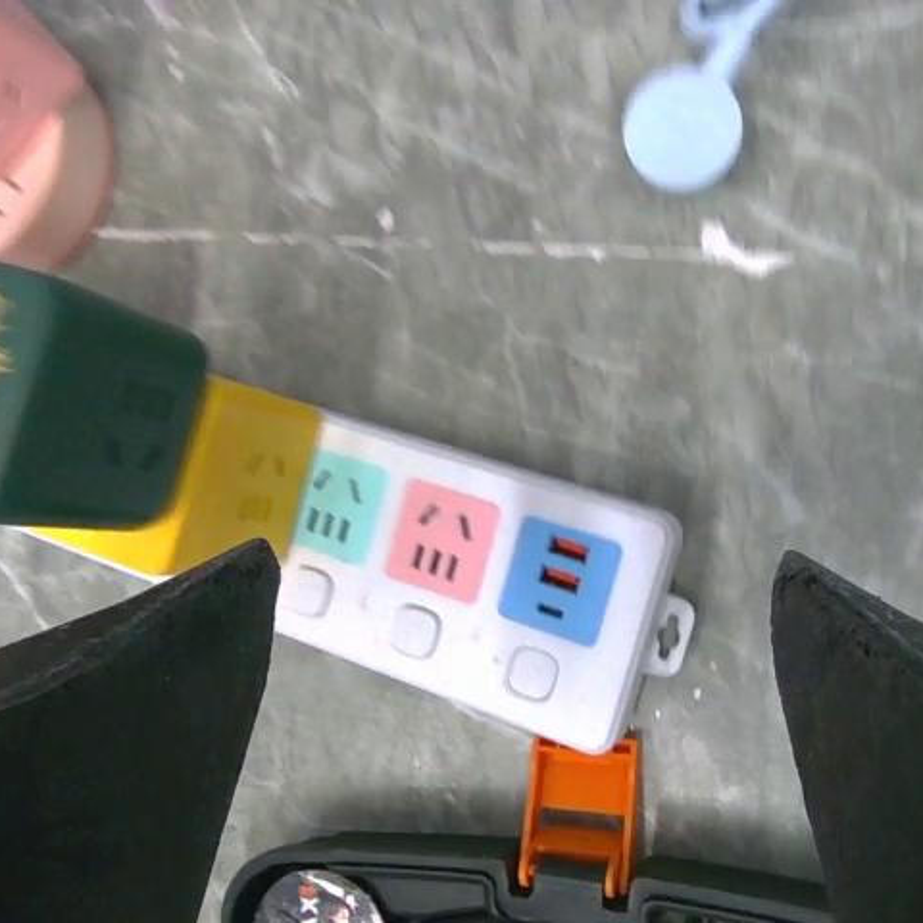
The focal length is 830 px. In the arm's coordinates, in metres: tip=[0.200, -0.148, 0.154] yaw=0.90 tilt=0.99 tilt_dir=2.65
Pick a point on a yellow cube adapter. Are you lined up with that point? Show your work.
Yellow cube adapter: at (256, 433)
Going straight down, the gripper lands at: (635, 549)
Gap right in the picture ≈ -0.115 m
Gap up in the picture ≈ 0.036 m
Picture right, in the arm's axes = (cos(yaw), sin(yaw)) = (cos(0.90), sin(0.90)) = (0.622, 0.783)
Picture up, in the arm's axes = (-sin(yaw), cos(yaw)) = (-0.783, 0.622)
Move = gap right · picture right + gap up · picture up = -0.115 · (0.622, 0.783) + 0.036 · (-0.783, 0.622) = (-0.100, -0.068) m
New position = tip + move = (0.200, -0.148) + (-0.100, -0.068) = (0.100, -0.216) m
Distance to move = √((-0.100)² + (-0.068)²) = 0.121 m
Lined up (within 0.02 m)? 0.121 ≥ 0.02, so no
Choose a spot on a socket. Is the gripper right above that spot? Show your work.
Socket: at (449, 520)
Going straight down, the gripper lands at: (635, 549)
Gap right in the picture ≈ -0.062 m
Gap up in the picture ≈ 0.009 m
Picture right, in the arm's axes = (cos(yaw), sin(yaw)) = (cos(0.90), sin(0.90)) = (0.622, 0.783)
Picture up, in the arm's axes = (-sin(yaw), cos(yaw)) = (-0.783, 0.622)
Move = gap right · picture right + gap up · picture up = -0.062 · (0.622, 0.783) + 0.009 · (-0.783, 0.622) = (-0.046, -0.043) m
New position = tip + move = (0.200, -0.148) + (-0.046, -0.043) = (0.154, -0.191) m
Distance to move = √((-0.046)² + (-0.043)²) = 0.063 m
Lined up (within 0.02 m)? 0.063 ≥ 0.02, so no
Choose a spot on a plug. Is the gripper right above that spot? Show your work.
Plug: at (12, 389)
Going straight down, the gripper lands at: (635, 549)
Gap right in the picture ≈ -0.115 m
Gap up in the picture ≈ 0.035 m
Picture right, in the arm's axes = (cos(yaw), sin(yaw)) = (cos(0.90), sin(0.90)) = (0.622, 0.783)
Picture up, in the arm's axes = (-sin(yaw), cos(yaw)) = (-0.783, 0.622)
Move = gap right · picture right + gap up · picture up = -0.115 · (0.622, 0.783) + 0.035 · (-0.783, 0.622) = (-0.099, -0.068) m
New position = tip + move = (0.200, -0.148) + (-0.099, -0.068) = (0.101, -0.216) m
Distance to move = √((-0.099)² + (-0.068)²) = 0.120 m
Lined up (within 0.02 m)? 0.120 ≥ 0.02, so no
